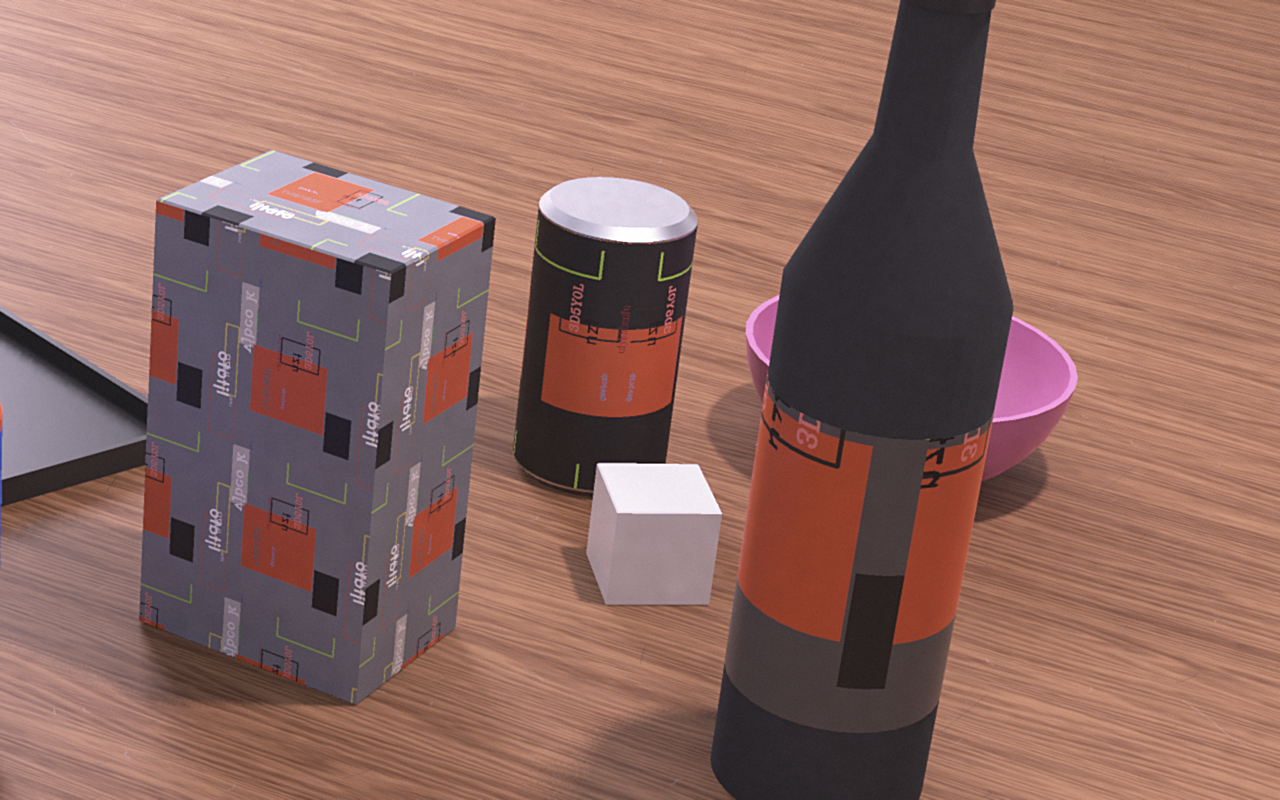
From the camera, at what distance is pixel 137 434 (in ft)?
3.612

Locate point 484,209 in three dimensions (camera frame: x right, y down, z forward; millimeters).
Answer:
(-83, -102, 1395)

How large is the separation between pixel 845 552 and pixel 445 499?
17.0 centimetres

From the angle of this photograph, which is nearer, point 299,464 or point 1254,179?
point 299,464

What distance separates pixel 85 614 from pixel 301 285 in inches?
6.80

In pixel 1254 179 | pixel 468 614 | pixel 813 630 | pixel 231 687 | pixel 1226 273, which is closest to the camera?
pixel 813 630

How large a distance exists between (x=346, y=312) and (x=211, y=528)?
4.36 inches

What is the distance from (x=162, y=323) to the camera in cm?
91.6

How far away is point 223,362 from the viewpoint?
90.9cm

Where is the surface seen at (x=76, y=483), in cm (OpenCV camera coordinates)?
(-22.8, 3.4, 106.0)

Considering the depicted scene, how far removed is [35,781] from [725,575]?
0.305 m

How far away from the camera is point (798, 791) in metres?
0.891

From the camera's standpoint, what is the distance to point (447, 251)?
89.5 cm

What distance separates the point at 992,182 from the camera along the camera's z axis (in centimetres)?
153.1

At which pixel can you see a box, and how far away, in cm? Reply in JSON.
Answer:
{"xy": [311, 419], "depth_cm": 89.9}

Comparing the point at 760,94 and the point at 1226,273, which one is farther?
the point at 760,94

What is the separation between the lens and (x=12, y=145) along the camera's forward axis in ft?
4.595

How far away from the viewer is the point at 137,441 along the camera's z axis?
1.075m
